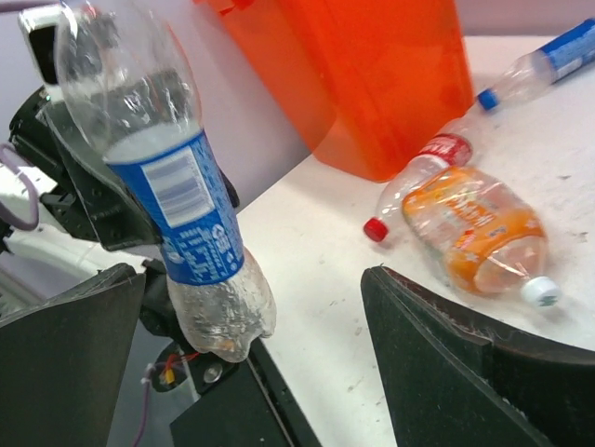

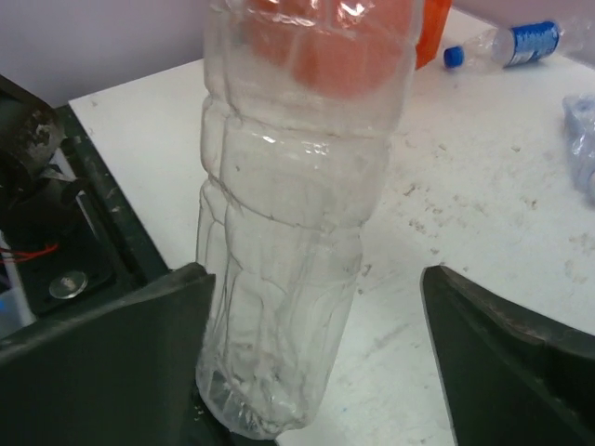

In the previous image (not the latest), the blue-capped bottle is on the right.
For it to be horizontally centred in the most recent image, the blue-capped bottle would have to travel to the left.
